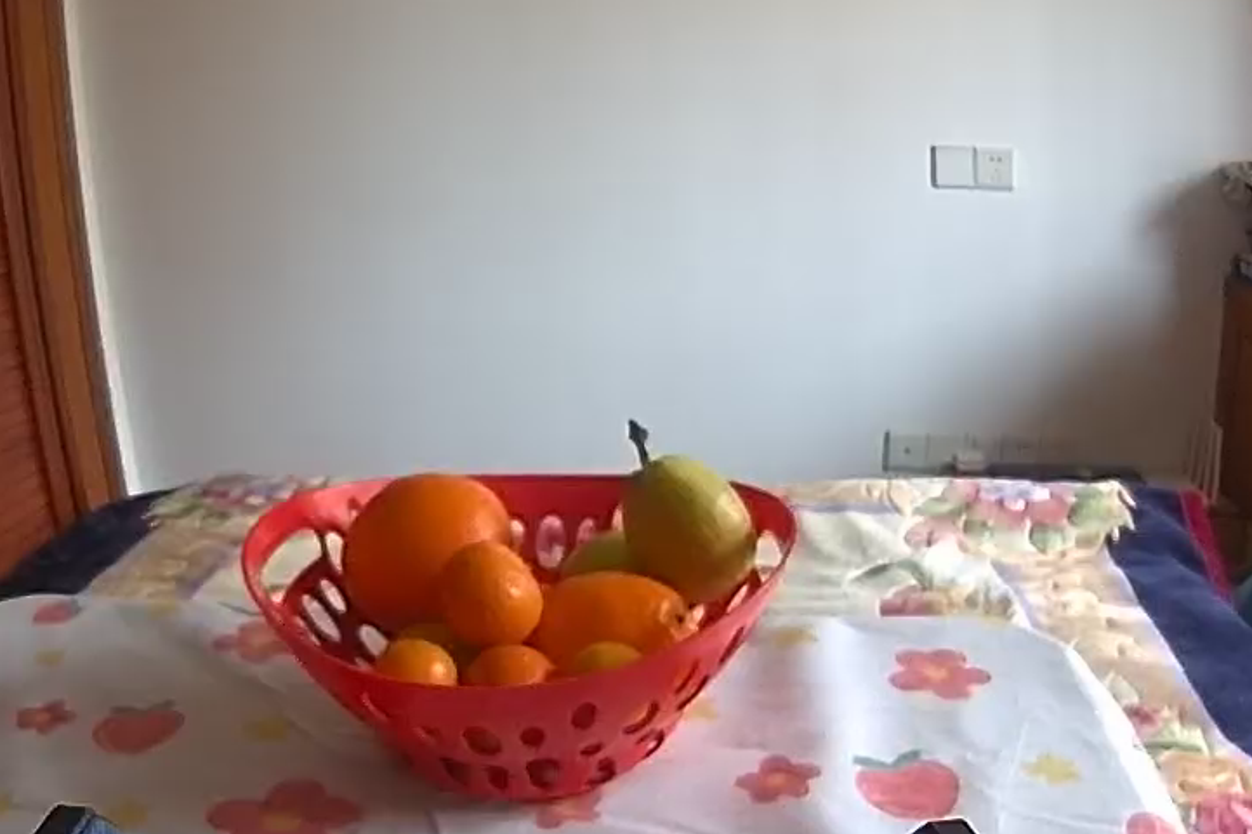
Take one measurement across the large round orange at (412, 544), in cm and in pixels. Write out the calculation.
True size ≈ 8.0 cm
Edge pixels: (354, 604), (473, 482)
Size in the image = √((473 − 354)² + (604 − 482)²) = 170 px
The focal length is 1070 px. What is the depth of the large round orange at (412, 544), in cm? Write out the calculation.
Distance from the camera = focal length × true size / size in the image = 1070 × 8.0 / 170 = 50.4 cm
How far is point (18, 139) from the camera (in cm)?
125.7
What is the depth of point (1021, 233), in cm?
193.5
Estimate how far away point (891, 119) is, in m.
1.912
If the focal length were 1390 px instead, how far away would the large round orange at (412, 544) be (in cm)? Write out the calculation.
Distance from the camera = focal length × true size / size in the image = 1390 × 8.0 / 170 = 65.4 cm
